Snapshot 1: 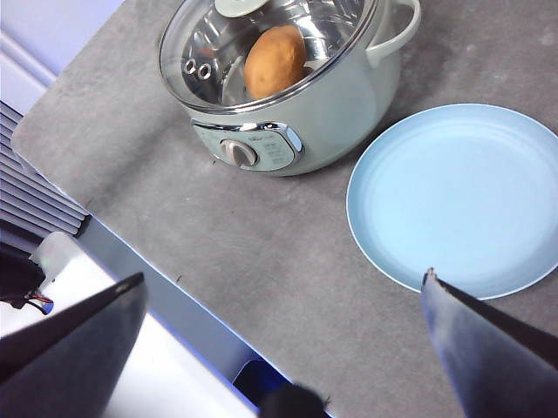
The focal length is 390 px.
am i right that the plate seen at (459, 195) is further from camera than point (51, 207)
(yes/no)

no

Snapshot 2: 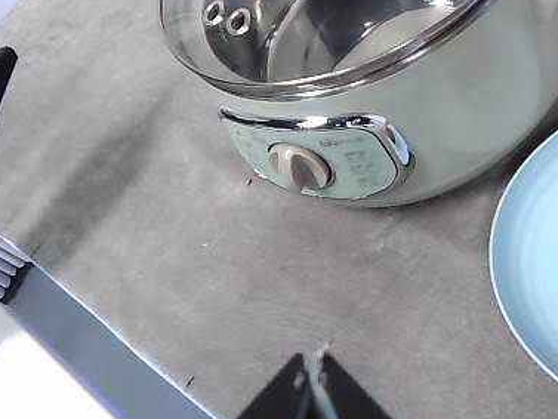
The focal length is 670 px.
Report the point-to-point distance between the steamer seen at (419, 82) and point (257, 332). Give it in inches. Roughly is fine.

8 inches

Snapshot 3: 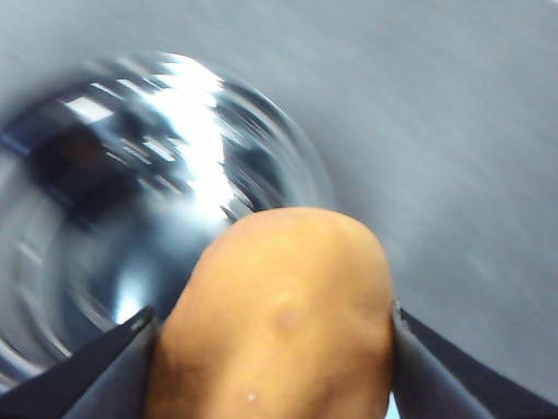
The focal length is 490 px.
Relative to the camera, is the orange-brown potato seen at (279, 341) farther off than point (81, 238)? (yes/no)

no

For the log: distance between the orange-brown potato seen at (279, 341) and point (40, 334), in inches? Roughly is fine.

11 inches

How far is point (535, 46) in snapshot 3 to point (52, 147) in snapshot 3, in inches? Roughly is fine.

19 inches

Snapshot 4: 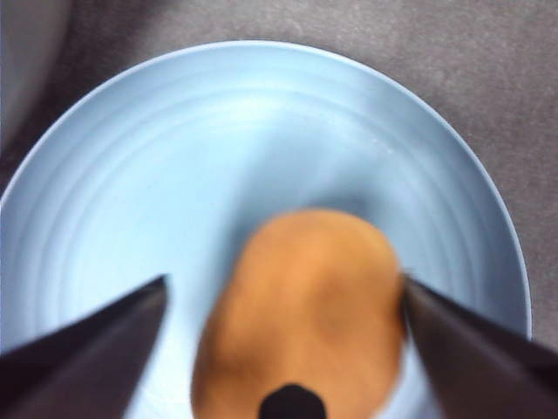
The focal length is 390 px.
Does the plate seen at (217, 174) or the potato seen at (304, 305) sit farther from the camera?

the plate

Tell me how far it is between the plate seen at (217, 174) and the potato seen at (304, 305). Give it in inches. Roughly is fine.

3 inches

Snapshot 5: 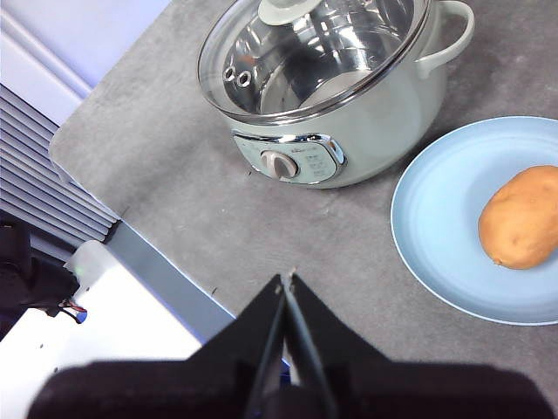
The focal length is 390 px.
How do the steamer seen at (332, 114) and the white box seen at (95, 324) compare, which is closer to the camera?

the steamer

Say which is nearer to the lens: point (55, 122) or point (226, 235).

point (226, 235)

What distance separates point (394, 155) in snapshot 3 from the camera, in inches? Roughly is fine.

19 inches

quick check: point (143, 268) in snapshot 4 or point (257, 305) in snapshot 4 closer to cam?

point (257, 305) in snapshot 4

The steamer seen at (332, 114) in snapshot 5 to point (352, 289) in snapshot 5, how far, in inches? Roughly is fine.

7 inches

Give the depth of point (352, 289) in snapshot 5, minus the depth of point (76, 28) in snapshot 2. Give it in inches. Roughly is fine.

-14 inches

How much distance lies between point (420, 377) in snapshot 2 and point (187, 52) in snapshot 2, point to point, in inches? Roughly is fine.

10 inches

